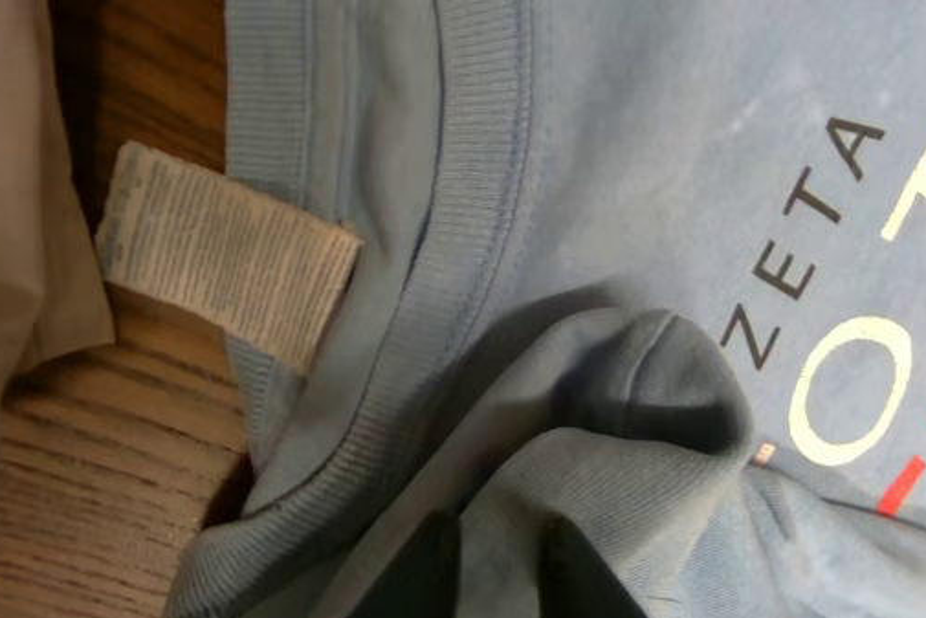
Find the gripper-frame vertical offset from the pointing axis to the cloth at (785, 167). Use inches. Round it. up 2
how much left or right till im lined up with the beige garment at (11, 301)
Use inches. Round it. left 3
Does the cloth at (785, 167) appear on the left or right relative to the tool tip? right
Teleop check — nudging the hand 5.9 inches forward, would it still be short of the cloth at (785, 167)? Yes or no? No
